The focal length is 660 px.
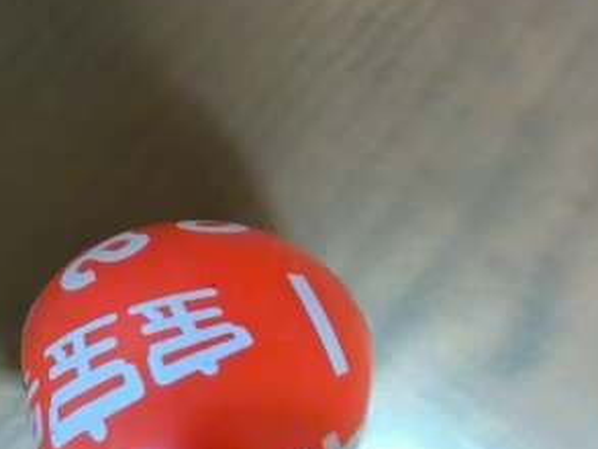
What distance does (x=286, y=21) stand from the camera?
0.124m

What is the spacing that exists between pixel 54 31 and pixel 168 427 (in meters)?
0.081

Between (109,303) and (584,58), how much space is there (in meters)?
0.104

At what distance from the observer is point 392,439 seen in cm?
13.4

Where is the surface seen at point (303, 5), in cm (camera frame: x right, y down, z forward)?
(0.0, -4.0, 12.4)

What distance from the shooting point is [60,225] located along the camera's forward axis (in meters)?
0.118

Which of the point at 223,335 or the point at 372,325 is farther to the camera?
the point at 372,325

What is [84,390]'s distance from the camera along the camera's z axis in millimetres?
70

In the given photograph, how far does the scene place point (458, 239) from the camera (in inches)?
5.25

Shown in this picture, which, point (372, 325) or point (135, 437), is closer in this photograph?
point (135, 437)

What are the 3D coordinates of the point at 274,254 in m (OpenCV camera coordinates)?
(-0.003, 0.004, 0.087)

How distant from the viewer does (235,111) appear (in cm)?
12.3

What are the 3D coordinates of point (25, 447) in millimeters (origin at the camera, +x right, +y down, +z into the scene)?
(-53, 43, 120)

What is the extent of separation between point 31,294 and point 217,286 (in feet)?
0.189

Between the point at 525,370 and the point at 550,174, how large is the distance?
1.52 inches

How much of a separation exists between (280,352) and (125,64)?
0.069 metres

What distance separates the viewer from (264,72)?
0.124 m

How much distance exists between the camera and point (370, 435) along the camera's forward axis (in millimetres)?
133

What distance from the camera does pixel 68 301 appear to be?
0.081 meters

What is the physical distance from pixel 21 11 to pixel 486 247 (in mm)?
98

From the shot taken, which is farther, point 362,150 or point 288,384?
point 362,150
